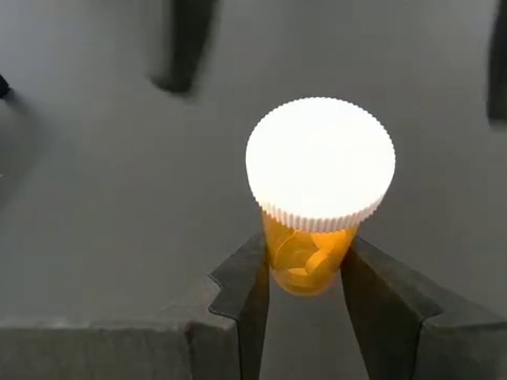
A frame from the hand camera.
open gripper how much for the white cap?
The white cap: about 0.028 m.
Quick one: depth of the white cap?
Estimated at 0.067 m.
